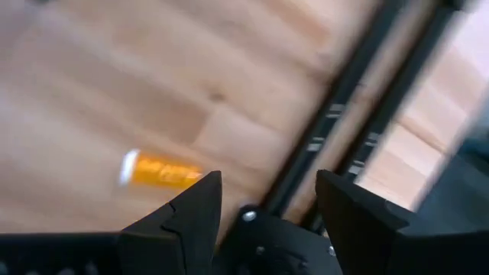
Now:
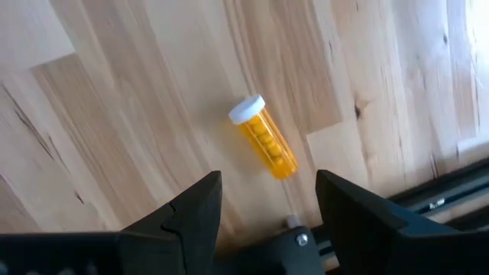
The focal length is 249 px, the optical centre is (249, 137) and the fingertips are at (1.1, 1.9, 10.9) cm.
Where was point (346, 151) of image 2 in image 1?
[234, 128]
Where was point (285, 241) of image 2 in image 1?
[241, 222]
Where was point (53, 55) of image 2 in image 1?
out of view
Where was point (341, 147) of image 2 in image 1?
[228, 129]
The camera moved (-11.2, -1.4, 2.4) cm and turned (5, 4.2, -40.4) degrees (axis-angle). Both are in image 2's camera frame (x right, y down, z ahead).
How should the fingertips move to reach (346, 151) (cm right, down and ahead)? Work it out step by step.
In image 1: (234, 128)
Lens distortion: small
Without the rotation = (234, 128) rotated by (-5, -4.2, 40.4) degrees = (219, 134)
Disparity in x = 219 - 346 = -127 px
Pixels from centre = 219 - 249 = -30 px
Depth = (focal length * move right - pixels from centre * move ahead) / disparity = (249 * (-11.2) - (-30) * 2.4) / (-127) = (-2788.8 - (-72)) / (-127) = -2716.8 / (-127) = 21.4 cm
Right of the camera = (x - centre x) * depth / focal length = (346 - 249) * 21.4 / 249 = 8.3 cm
Down from the camera = (y - centre y) * depth / focal length = (151 - 137) * 21.4 / 249 = 1.2 cm
From the fingertips = (right, down, depth) - fingertips = (8.3, 1.2, 21.4) - (1.1, 1.9, 10.9) = (7.2, -0.7, 10.5) cm
Would closing now pinch that exact spot? no
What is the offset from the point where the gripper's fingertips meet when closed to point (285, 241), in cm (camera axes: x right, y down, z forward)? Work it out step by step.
In image 1: (241, 222)
Lens distortion: small
Without the rotation = (241, 222) rotated by (-5, -4.2, 40.4) degrees = (160, 213)
Disparity in x = 160 - 285 = -125 px
Pixels from centre = 160 - 249 = -89 px
Depth = (focal length * move right - pixels from centre * move ahead) / disparity = (249 * (-11.2) - (-89) * 2.4) / (-125) = (-2788.8 - (-213.6)) / (-125) = -2575.2 / (-125) = 20.6 cm
Right of the camera = (x - centre x) * depth / focal length = (285 - 249) * 20.6 / 249 = 3.0 cm
Down from the camera = (y - centre y) * depth / focal length = (241 - 137) * 20.6 / 249 = 8.6 cm
From the fingertips = (right, down, depth) - fingertips = (3.0, 8.6, 20.6) - (1.1, 1.9, 10.9) = (1.9, 6.7, 9.7) cm
Would closing now pinch that exact spot? no
